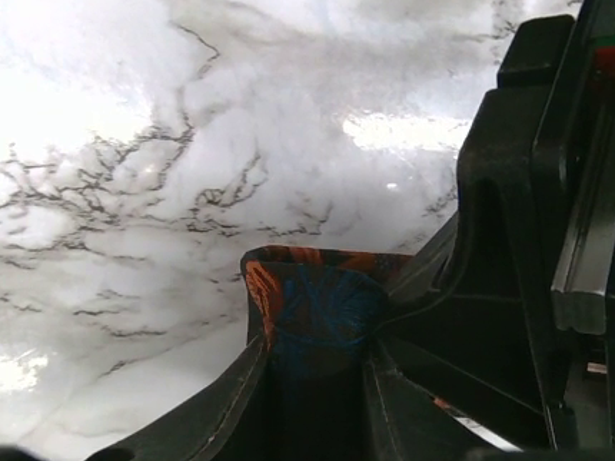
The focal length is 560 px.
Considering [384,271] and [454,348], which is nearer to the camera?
[454,348]

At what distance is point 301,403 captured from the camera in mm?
118

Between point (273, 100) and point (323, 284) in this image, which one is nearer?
point (323, 284)

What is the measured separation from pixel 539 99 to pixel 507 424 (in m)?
0.095

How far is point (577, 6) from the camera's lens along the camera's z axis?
0.757 feet

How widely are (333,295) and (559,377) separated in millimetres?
50

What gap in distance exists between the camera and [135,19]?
0.611ft

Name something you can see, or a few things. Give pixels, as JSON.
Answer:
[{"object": "tie", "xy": [316, 340]}]

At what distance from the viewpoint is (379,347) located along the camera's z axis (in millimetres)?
131

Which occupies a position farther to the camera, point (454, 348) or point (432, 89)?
point (432, 89)

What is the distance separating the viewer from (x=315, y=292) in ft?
0.404

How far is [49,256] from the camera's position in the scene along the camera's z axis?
18.4 centimetres

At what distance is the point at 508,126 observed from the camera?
9.0 cm

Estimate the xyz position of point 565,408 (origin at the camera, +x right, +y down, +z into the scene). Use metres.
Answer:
(0.051, 0.035, 0.105)

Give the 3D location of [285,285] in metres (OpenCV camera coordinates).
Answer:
(-0.005, 0.012, 0.125)

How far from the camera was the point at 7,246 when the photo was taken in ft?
0.592

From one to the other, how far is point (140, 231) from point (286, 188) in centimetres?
5.2

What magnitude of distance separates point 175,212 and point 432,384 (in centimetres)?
10.2
